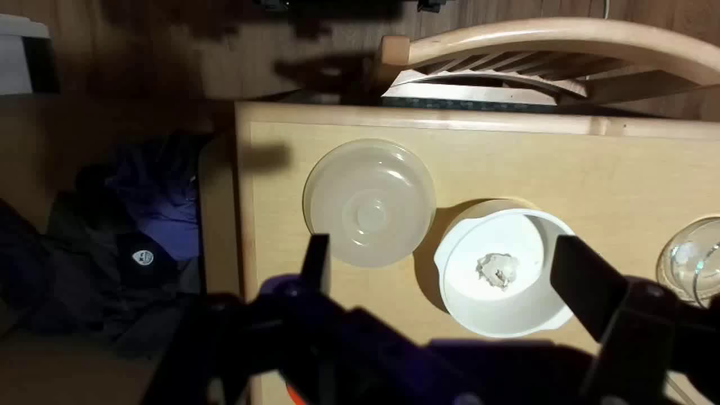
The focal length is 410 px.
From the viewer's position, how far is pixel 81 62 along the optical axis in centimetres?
132.1

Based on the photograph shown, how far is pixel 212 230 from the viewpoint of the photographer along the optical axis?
2.405 feet

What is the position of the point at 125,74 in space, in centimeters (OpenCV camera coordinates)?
(-76.9, -41.8, 133.2)

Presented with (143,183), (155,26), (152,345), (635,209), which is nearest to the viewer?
(635,209)

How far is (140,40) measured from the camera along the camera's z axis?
1.304 m

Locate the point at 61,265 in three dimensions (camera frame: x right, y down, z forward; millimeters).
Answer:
(-645, 131, 883)

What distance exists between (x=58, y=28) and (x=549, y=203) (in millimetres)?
1502

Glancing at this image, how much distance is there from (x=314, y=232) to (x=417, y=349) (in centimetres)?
53.2

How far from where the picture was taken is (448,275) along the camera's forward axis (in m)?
0.686

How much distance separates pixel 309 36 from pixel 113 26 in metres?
0.611

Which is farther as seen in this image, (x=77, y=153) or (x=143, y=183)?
(x=77, y=153)

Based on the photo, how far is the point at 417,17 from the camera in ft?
4.239

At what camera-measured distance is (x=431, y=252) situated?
0.674m

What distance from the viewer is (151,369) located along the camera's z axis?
2.922 feet

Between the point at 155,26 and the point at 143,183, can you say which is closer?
the point at 143,183

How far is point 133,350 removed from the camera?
0.895 m

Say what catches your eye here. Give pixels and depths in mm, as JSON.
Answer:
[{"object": "white bowl", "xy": [523, 316], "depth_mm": 665}, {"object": "light tan table", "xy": [590, 168], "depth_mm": 640}, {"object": "paper", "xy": [498, 270], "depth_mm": 680}]

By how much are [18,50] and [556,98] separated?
4.858ft
